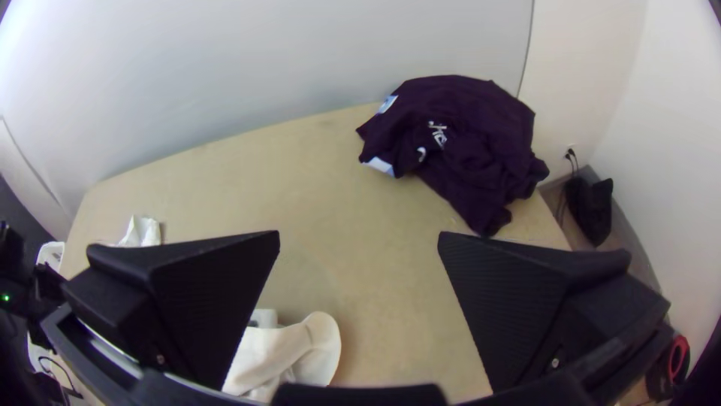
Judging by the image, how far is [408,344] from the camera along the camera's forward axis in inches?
9.31

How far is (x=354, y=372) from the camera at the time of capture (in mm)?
220

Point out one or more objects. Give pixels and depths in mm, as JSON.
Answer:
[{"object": "white shirt", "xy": [286, 349], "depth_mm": 222}]

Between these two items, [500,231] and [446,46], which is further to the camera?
[446,46]

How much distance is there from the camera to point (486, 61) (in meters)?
0.584

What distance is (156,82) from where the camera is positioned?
42.3 centimetres

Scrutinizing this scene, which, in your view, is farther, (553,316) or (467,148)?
(467,148)

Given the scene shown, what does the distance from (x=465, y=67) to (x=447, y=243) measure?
0.619 meters

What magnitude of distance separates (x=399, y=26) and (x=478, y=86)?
9.47 inches

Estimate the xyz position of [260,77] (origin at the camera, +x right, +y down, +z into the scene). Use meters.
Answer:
(-0.215, -0.204, 0.498)

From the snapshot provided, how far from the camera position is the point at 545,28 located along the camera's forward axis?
1.700 feet

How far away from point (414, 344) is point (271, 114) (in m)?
0.536

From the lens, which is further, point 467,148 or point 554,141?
point 554,141

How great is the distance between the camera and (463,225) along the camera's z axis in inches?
12.95

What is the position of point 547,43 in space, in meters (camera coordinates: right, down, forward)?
(0.561, -0.390, 0.555)

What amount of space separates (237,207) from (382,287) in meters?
0.265

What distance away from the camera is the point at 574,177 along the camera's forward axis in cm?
117.8

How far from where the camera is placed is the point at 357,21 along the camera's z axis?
461mm
